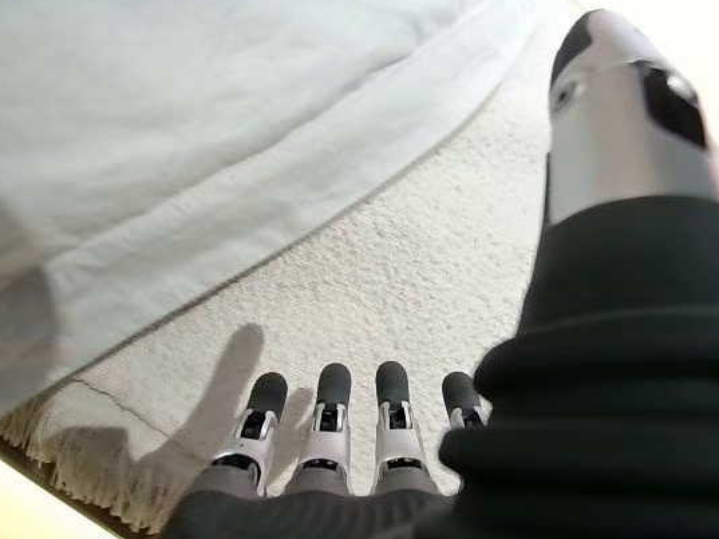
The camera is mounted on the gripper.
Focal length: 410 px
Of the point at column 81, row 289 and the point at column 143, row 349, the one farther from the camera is the point at column 143, row 349.
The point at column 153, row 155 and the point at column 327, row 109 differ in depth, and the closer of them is the point at column 153, row 155.
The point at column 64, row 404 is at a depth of 198 millimetres.
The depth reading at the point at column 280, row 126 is 204 millimetres.
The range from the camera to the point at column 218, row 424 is 210 millimetres.
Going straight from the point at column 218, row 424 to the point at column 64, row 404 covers 72 millimetres.
